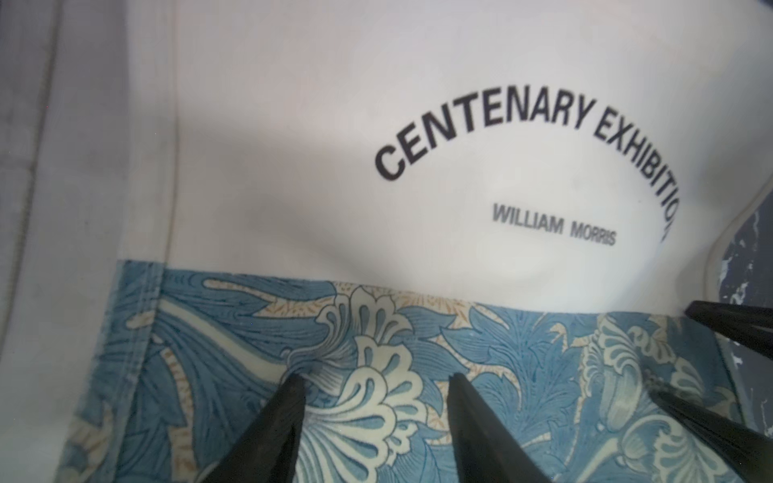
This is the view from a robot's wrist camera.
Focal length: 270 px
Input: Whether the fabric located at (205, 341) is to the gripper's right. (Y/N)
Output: N
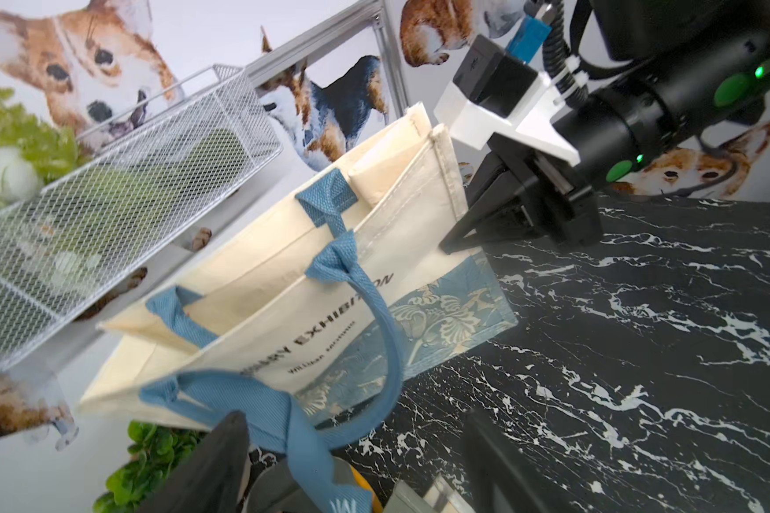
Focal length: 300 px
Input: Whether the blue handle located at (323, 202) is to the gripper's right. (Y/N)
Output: N
